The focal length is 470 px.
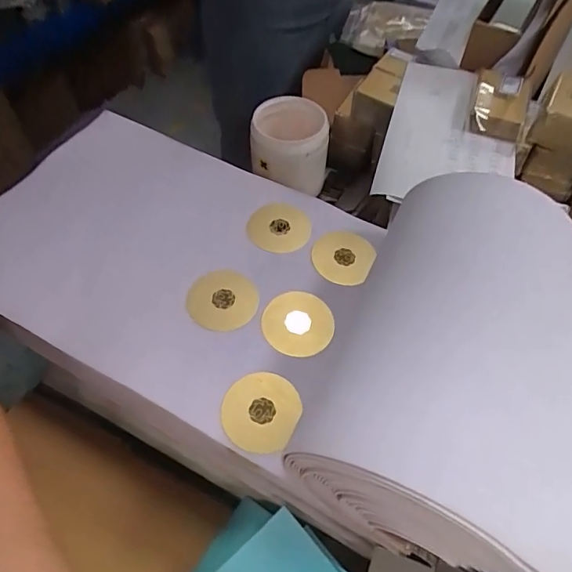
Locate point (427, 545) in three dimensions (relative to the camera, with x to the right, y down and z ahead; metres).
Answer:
(0.084, 0.154, 0.279)

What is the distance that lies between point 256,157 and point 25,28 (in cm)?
127.1

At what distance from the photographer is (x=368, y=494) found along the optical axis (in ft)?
0.861

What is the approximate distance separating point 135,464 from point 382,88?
20.12 inches

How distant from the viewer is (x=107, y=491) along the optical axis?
0.410 metres

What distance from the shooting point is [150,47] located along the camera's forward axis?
5.838 feet

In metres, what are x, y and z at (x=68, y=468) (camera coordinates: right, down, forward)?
(-0.191, 0.160, 0.415)

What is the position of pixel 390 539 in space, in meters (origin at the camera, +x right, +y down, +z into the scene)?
(0.065, 0.157, 0.292)

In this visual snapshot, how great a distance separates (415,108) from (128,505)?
530 millimetres

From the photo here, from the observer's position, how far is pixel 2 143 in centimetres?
130.8

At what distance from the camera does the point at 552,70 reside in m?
0.718

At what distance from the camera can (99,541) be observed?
38.7cm

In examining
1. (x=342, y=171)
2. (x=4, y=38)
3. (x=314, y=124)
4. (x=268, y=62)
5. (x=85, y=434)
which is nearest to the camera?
(x=85, y=434)

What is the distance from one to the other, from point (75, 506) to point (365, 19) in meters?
0.871

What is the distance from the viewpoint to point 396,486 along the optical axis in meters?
0.244

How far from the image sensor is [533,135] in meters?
0.530

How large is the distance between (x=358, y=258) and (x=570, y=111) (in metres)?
0.309

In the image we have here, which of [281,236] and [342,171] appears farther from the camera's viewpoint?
[342,171]

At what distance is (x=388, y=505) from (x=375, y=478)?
2.7cm

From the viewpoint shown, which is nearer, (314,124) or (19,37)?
(314,124)

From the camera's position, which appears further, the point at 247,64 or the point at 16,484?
the point at 247,64

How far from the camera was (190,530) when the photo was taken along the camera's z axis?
40.3 cm

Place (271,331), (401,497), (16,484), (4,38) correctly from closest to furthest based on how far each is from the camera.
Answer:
(401,497) < (16,484) < (271,331) < (4,38)
